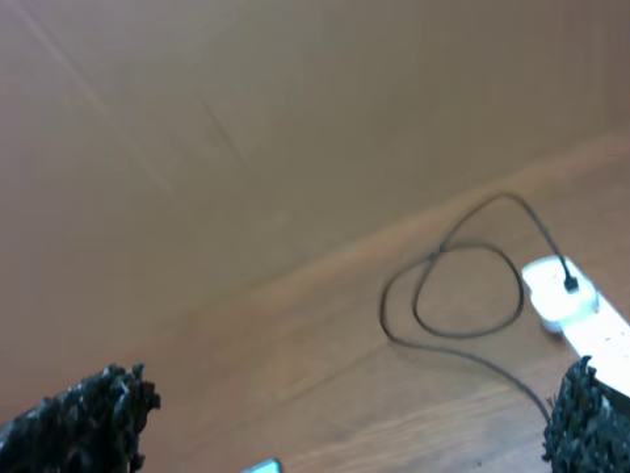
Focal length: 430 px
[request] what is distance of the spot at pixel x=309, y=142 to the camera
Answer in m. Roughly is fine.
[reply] The spot at pixel x=309, y=142 appears at a camera distance of 0.71 m.
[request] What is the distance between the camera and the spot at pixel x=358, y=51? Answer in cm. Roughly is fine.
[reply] The distance between the lens and the spot at pixel x=358, y=51 is 63 cm.
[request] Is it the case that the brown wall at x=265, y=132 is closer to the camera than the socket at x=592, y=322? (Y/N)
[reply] N
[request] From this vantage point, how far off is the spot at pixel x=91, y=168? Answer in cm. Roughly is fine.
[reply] The camera is separated from the spot at pixel x=91, y=168 by 72 cm.
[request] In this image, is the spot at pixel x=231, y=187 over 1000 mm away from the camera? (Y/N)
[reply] N
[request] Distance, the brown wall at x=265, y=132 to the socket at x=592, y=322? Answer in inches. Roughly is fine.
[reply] A string stretched from the brown wall at x=265, y=132 to the socket at x=592, y=322 would measure 21 in.
